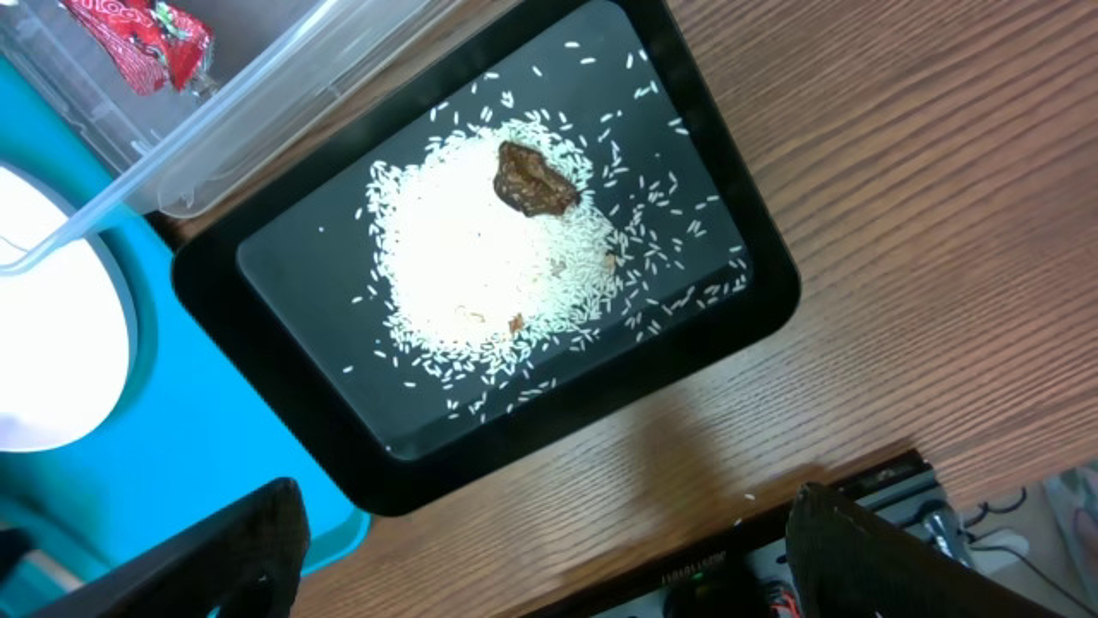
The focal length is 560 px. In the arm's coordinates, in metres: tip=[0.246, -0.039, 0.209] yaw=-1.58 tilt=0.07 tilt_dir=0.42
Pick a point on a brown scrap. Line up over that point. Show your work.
Brown scrap: pixel (532, 187)
Where the gripper would land: (559, 230)
Error right in the image ≈ -0.014 m
Error up in the image ≈ 0.023 m
Image right, in the arm's axes = (cos(yaw), sin(yaw)) = (cos(-1.58), sin(-1.58)) = (-0.009, -1.000)
Image up, in the arm's axes = (-sin(yaw), cos(yaw)) = (1.000, -0.009)
Move = error right × image right + error up × image up = -0.014 × (-0.009, -1.000) + 0.023 × (1.000, -0.009) = (0.023, 0.014) m
New position = tip + move = (0.246, -0.039) + (0.023, 0.014) = (0.269, -0.025) m
Distance to move = √(0.023² + 0.014²) = 0.027 m
Lined up before moving (within 0.02 m)? 0.027 ≥ 0.02, so no
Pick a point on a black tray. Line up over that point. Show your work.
Black tray: pixel (268, 284)
Where the gripper would land: (559, 230)
Error right in the image ≈ -0.167 m
Error up in the image ≈ -0.035 m
Image right, in the arm's axes = (cos(yaw), sin(yaw)) = (cos(-1.58), sin(-1.58)) = (-0.009, -1.000)
Image up, in the arm's axes = (-sin(yaw), cos(yaw)) = (1.000, -0.009)
Move = error right × image right + error up × image up = -0.167 × (-0.009, -1.000) + (-0.035) × (1.000, -0.009) = (-0.033, 0.167) m
New position = tip + move = (0.246, -0.039) + (-0.033, 0.167) = (0.213, 0.128) m
Distance to move = √((-0.033)² + 0.167²) = 0.170 m
Lined up before moving (within 0.02 m)? 0.170 ≥ 0.02, so no
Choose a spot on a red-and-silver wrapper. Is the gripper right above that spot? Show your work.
Red-and-silver wrapper: pixel (155, 40)
Where the gripper would land: (559, 230)
Error right in the image ≈ -0.168 m
Error up in the image ≈ 0.088 m
Image right, in the arm's axes = (cos(yaw), sin(yaw)) = (cos(-1.58), sin(-1.58)) = (-0.009, -1.000)
Image up, in the arm's axes = (-sin(yaw), cos(yaw)) = (1.000, -0.009)
Move = error right × image right + error up × image up = -0.168 × (-0.009, -1.000) + 0.088 × (1.000, -0.009) = (0.090, 0.167) m
New position = tip + move = (0.246, -0.039) + (0.090, 0.167) = (0.336, 0.128) m
Distance to move = √(0.090² + 0.167²) = 0.190 m
Lined up (within 0.02 m)? 0.190 ≥ 0.02, so no
